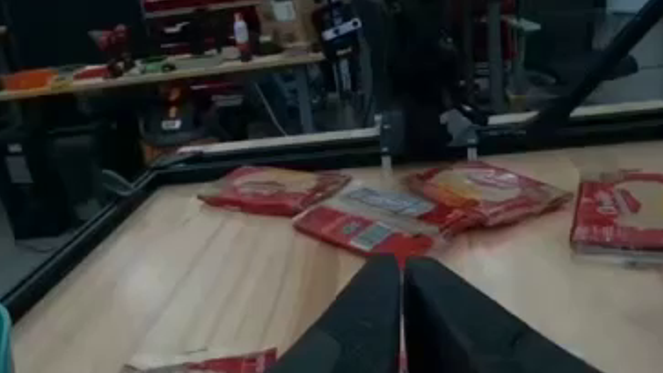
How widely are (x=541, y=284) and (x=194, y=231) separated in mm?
365

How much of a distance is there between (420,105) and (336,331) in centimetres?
67.4

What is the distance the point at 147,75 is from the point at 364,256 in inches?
101.34

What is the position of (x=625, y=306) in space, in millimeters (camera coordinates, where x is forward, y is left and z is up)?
(404, -205, -84)

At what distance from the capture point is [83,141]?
112.34 inches

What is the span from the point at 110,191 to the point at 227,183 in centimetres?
14.8

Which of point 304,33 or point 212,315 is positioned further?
point 304,33

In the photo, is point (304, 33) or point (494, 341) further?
point (304, 33)

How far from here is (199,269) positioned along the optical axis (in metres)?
0.554

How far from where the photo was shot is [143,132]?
2956 millimetres

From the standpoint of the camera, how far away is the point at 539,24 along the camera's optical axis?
320.2 cm

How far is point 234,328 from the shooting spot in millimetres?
451

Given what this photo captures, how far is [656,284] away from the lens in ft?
1.393

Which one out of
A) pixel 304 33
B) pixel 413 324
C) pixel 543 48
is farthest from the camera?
pixel 543 48

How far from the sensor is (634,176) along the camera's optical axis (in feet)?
1.894

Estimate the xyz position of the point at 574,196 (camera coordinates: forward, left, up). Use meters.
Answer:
(0.585, -0.245, -0.010)

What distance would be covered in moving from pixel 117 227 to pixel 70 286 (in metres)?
0.134

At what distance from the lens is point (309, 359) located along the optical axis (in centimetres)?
6.7

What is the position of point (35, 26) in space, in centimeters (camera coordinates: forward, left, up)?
(390.3, 192.6, 104.2)

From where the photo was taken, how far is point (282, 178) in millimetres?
719

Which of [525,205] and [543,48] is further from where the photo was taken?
[543,48]

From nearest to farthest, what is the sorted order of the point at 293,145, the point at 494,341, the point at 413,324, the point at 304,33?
the point at 494,341
the point at 413,324
the point at 293,145
the point at 304,33

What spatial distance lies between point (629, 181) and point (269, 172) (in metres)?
0.407
